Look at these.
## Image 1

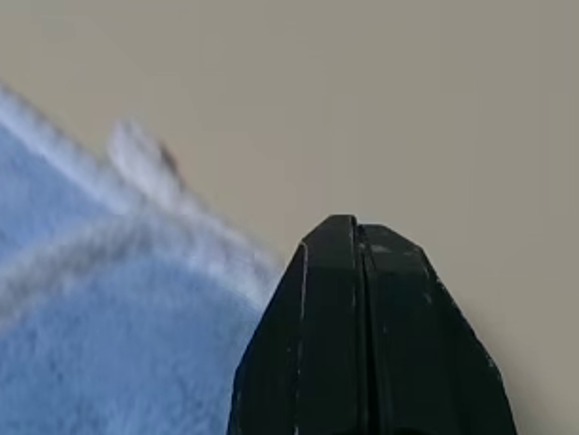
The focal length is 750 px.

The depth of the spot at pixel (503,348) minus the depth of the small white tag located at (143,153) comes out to -35 millimetres.
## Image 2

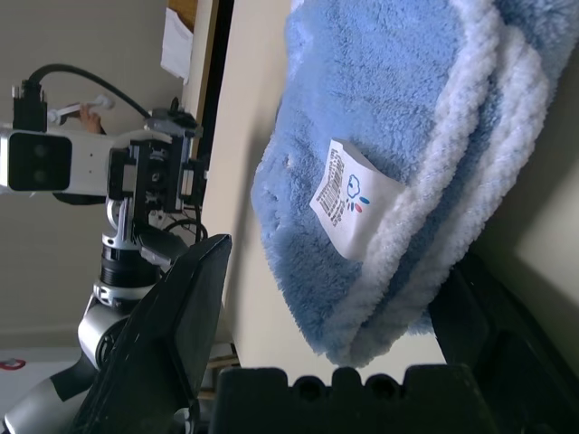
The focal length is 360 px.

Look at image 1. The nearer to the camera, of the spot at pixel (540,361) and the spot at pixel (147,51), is the spot at pixel (540,361).
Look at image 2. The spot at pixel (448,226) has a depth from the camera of 96 millimetres.
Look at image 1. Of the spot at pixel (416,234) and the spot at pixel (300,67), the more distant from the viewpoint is the spot at pixel (300,67).
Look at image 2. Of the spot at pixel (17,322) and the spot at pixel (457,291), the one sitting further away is the spot at pixel (17,322).
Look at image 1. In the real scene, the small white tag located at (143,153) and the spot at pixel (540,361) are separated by 91 millimetres, point to point.
